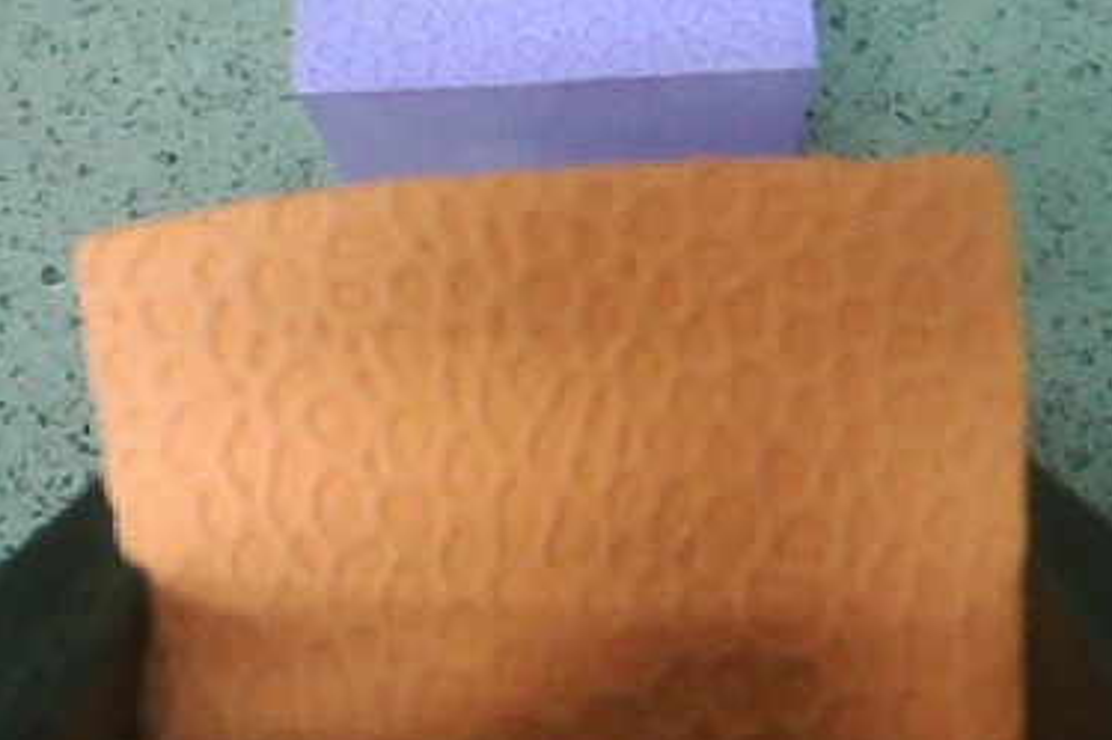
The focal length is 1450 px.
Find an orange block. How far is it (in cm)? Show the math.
Location: (575, 509)
Endpoints: (126, 552), (1024, 552)
Span in pixels = 1024 - 126 = 898 px
Real span ≈ 5.5 cm
Depth = focal length * real span / span in pixels = 1450 * 5.5 / 898 = 8.9 cm
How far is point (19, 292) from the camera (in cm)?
22.0
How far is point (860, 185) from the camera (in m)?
0.090
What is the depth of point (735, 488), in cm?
8.9
